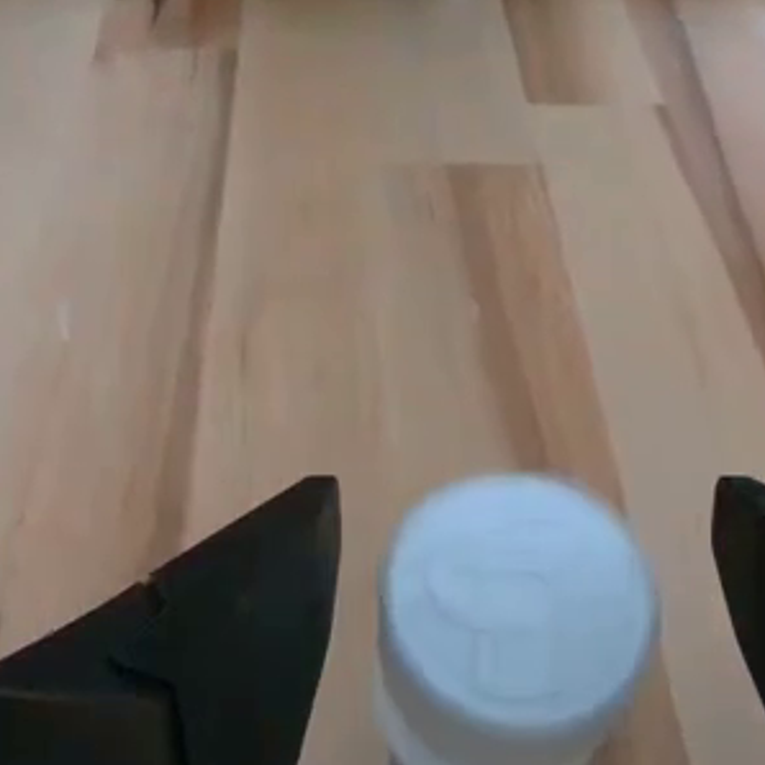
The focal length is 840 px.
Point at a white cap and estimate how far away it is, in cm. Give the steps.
Location: (519, 604)
Edges: (380, 636), (649, 643)
Size in pixels = √((649 - 380)² + (643 - 636)²) = 269 px
Physical size ≈ 3.1 cm
Distance = focal length × physical size / size in pixels = 840 × 3.1 / 269 = 9.7 cm
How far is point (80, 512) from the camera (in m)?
0.171
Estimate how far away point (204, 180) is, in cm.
23.4
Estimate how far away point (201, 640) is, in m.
0.064
